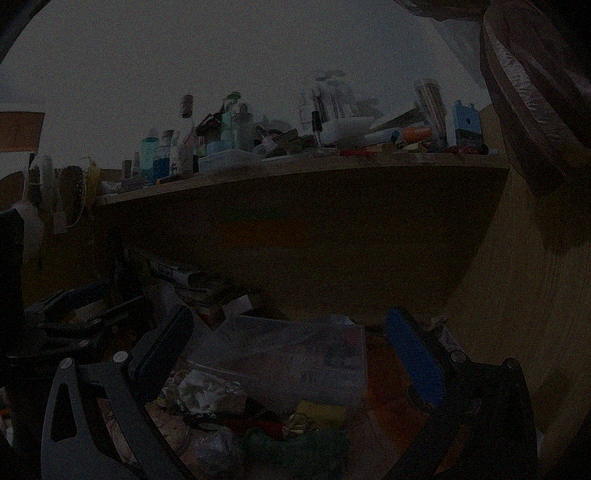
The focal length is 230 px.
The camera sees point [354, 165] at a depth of 232 mm.
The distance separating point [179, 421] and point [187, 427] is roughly 21 mm.
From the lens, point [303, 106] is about 394 mm away.
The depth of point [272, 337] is 439 mm.
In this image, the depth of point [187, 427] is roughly 220 mm.
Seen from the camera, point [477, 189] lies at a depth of 270 mm.
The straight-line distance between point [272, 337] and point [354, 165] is 362 mm.
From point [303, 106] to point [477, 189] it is 358 mm.
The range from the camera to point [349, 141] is 279 mm.
